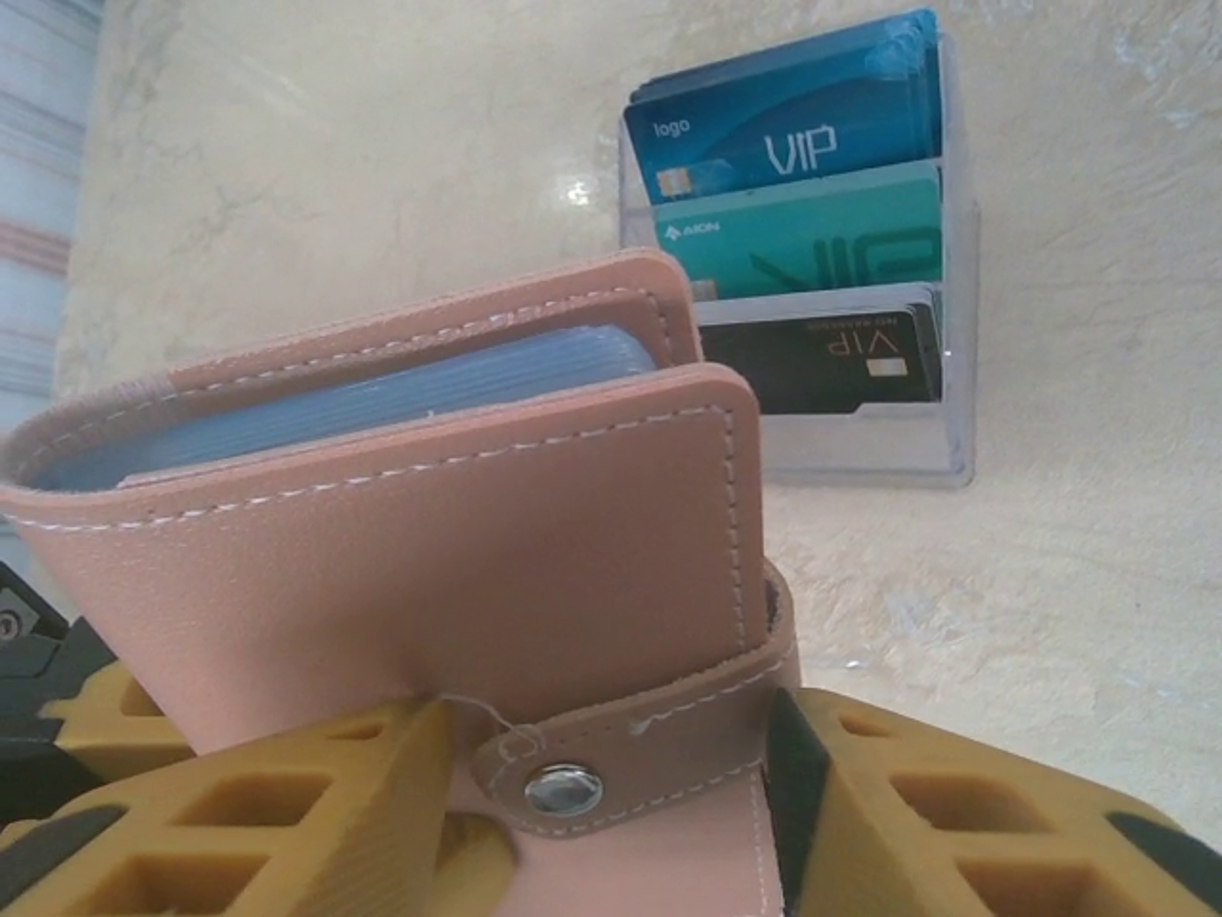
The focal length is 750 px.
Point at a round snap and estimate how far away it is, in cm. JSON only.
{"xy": [562, 791], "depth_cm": 9.3}
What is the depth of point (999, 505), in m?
0.235
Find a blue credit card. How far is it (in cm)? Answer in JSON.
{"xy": [837, 104], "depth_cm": 21.4}
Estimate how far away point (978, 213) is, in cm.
24.5
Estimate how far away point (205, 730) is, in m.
0.088
